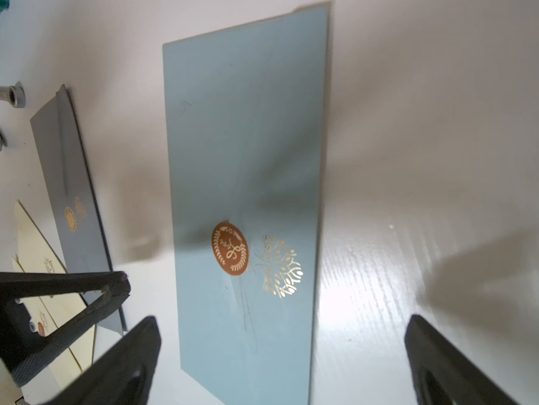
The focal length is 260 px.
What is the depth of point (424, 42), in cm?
9.3
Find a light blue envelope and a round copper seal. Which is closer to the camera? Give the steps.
Light blue envelope: at (243, 76), depth ≈ 13.2 cm
Round copper seal: at (227, 241), depth ≈ 15.6 cm
Compare the depths: 13.2 < 15.6
Closer to the camera: light blue envelope
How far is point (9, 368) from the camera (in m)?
0.166
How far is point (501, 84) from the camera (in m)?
0.084
